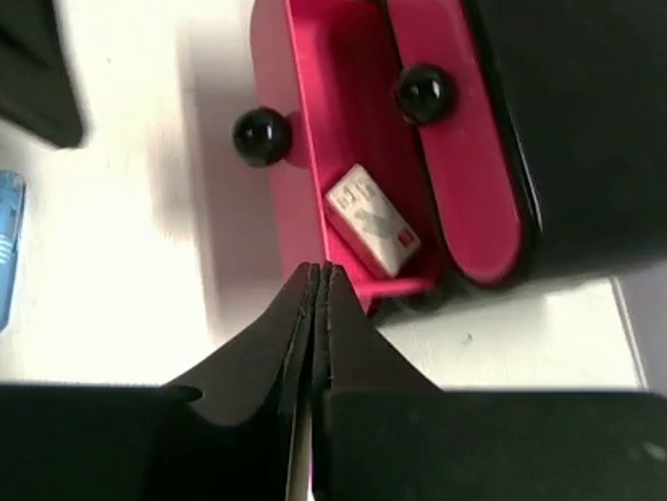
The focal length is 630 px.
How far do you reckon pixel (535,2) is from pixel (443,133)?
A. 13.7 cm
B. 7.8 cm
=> B
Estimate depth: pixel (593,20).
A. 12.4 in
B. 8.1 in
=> A
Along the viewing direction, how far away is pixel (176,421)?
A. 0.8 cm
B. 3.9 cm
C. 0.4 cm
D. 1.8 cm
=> B
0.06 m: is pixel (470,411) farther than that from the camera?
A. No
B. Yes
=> A
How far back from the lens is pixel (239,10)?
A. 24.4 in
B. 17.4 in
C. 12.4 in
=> B
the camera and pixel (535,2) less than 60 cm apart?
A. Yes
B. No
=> A
